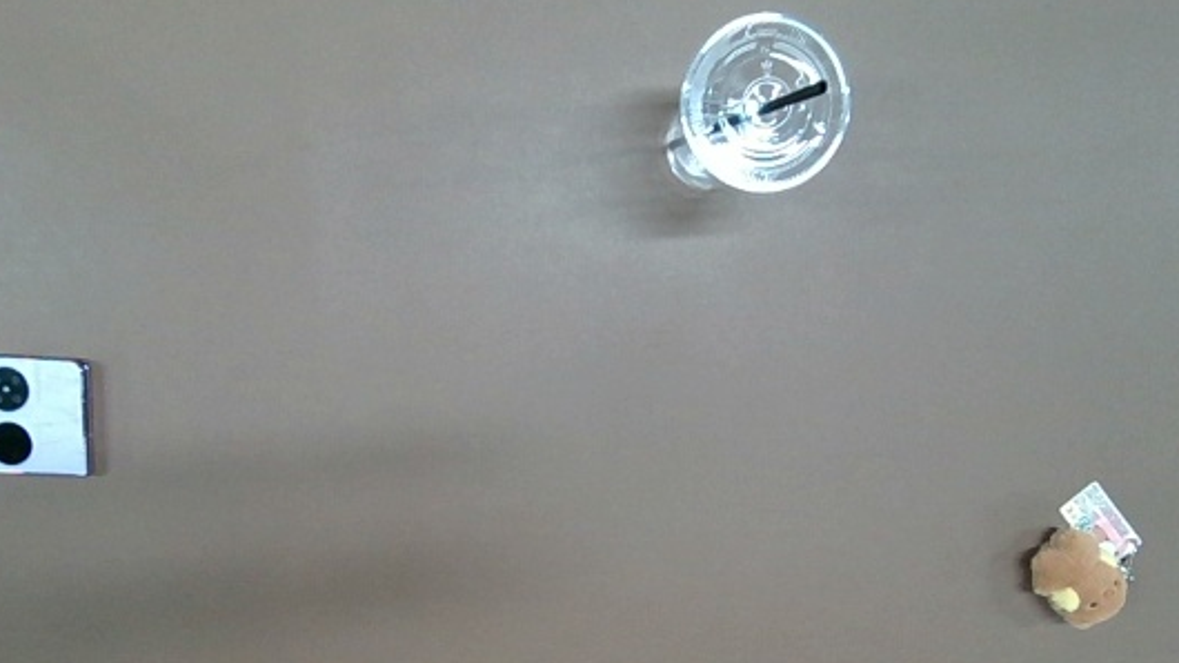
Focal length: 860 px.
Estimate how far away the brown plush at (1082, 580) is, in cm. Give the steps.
Real size ≈ 7.3 cm
Endpoints: (1044, 546), (1118, 611)
Apparent size = √((1118 - 1044)² + (611 - 546)²) = 98 px
Distance from the camera = focal length × real size / apparent size = 860 × 7.3 / 98 = 64.1 cm
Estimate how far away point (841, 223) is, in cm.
63.8
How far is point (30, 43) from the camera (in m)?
0.590
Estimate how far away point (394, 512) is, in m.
0.661
